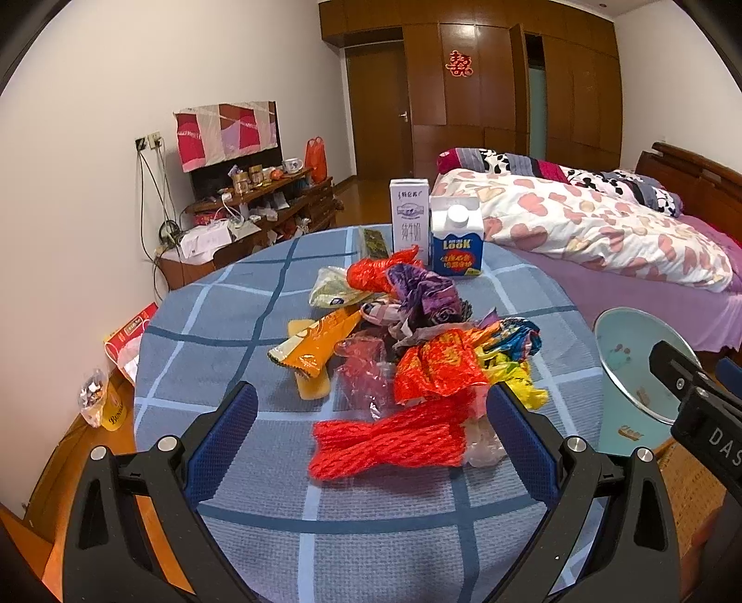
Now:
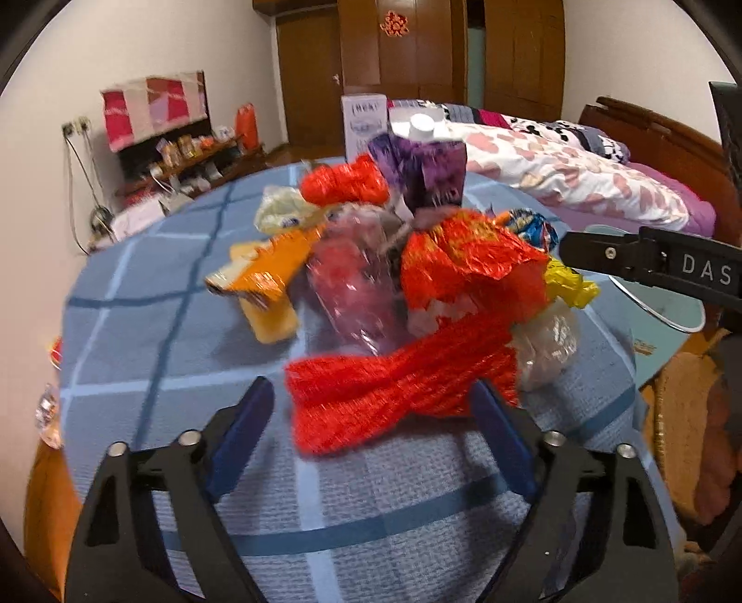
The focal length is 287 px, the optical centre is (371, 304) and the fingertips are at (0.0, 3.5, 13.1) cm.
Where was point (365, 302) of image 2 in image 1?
[374, 386]
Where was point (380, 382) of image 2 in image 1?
[365, 438]
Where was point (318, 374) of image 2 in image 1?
[331, 429]
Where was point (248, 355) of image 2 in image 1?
[293, 404]
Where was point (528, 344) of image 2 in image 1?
[477, 431]
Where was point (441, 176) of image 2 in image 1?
[436, 306]
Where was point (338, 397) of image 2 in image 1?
[343, 446]
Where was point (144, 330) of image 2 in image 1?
[213, 368]
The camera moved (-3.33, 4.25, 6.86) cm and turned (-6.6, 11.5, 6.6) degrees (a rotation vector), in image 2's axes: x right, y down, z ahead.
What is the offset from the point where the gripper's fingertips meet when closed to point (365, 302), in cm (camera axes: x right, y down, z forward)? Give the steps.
Same point in image 1: (374, 386)
Lens distortion: small
Corrected for the turn = (374, 386) rotated by (6.6, -11.5, -6.6) degrees = (324, 355)
Disparity in y = 355 - 302 = 53 px
Pixels from centre = 355 - 304 = 51 px
Depth = (focal length * move down - pixels from centre * move ahead) / disparity = (287 * 4.25 - 51 * 6.86) / 53 = (1219.75 - 349.86) / 53 = 869.89 / 53 = 16.4 cm
Right of the camera = (x - centre x) * depth / focal length = (365 - 371) * 16.4 / 287 = -0.3 cm
Down from the camera = (y - centre y) * depth / focal length = (302 - 304) * 16.4 / 287 = -0.1 cm
From the fingertips = (right, down, depth) - fingertips = (-0.3, -0.1, 16.4) - (0.0, 3.5, 13.1) = (-0.3, -3.6, 3.3) cm
Between the fingers? no
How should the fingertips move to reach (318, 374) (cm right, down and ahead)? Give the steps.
Same point in image 1: (331, 429)
Lens distortion: small
Corrected for the turn = (331, 429) rotated by (6.6, -11.5, -6.6) degrees = (286, 403)
Disparity in x = 286 - 318 = -32 px
Pixels from centre = 286 - 371 = -85 px
Depth = (focal length * move right - pixels from centre * move ahead) / disparity = (287 * (-3.33) - (-85) * 6.86) / (-32) = (-955.71 - (-583.1)) / (-32) = -372.61 / (-32) = 11.6 cm
Right of the camera = (x - centre x) * depth / focal length = (318 - 371) * 11.6 / 287 = -2.1 cm
Down from the camera = (y - centre y) * depth / focal length = (374 - 304) * 11.6 / 287 = 2.8 cm
From the fingertips = (right, down, depth) - fingertips = (-2.1, 2.8, 11.6) - (0.0, 3.5, 13.1) = (-2.1, -0.7, -1.5) cm
Between the fingers? maybe
